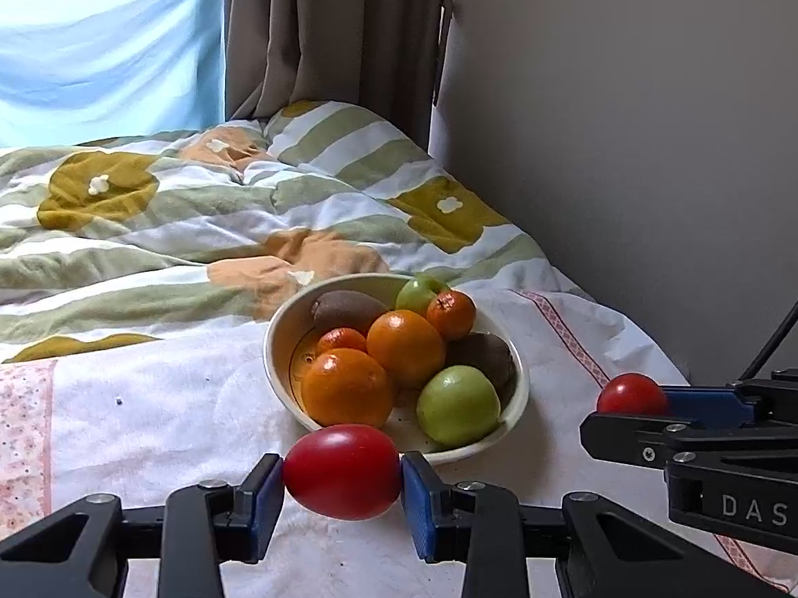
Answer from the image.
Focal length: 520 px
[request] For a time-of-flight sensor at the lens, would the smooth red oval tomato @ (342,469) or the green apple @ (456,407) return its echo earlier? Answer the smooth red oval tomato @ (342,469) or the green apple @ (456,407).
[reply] the smooth red oval tomato
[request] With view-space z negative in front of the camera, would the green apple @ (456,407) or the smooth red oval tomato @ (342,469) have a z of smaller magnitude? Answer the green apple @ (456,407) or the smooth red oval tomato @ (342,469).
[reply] the smooth red oval tomato
